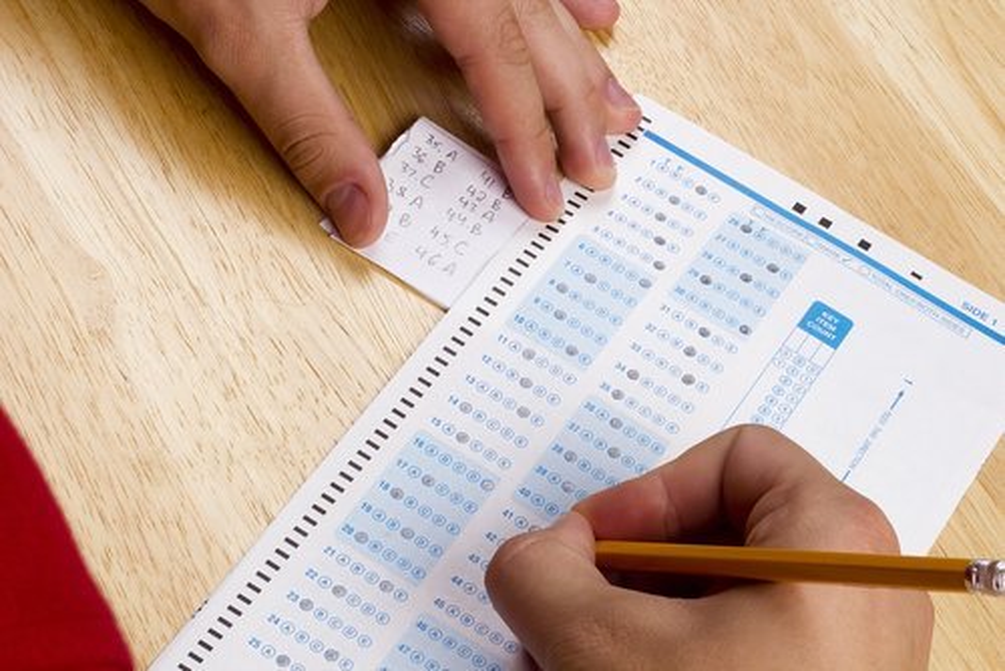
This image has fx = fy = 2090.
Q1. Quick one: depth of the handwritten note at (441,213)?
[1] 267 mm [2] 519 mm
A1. [2] 519 mm

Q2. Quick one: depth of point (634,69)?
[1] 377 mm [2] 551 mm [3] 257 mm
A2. [2] 551 mm

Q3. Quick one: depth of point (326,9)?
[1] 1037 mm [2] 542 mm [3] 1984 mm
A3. [2] 542 mm

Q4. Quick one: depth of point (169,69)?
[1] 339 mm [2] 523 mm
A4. [2] 523 mm

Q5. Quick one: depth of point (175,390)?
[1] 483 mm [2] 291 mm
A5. [1] 483 mm

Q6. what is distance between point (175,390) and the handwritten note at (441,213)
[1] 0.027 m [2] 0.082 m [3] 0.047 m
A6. [2] 0.082 m

